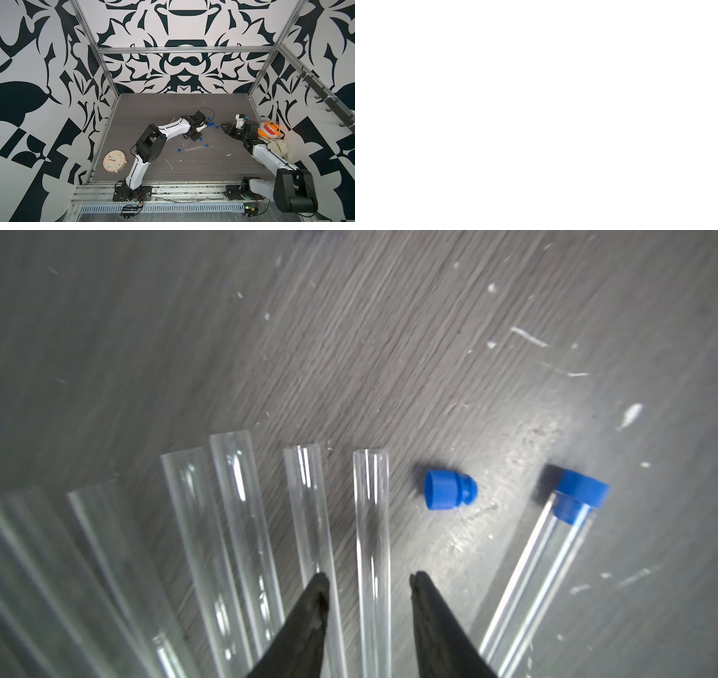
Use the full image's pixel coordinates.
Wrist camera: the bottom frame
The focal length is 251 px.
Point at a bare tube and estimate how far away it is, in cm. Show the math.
Pixel: (370, 525)
Endpoints: (357, 564), (391, 563)
Apparent size = √((391 − 357)² + (564 − 563)²) = 34 px
Actual size ≈ 1.6 cm
Depth = focal length × actual size ÷ apparent size = 251 × 1.6 ÷ 34 = 11.8 cm
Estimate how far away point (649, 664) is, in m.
0.12
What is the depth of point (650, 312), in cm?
10.4
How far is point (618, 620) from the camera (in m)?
0.12
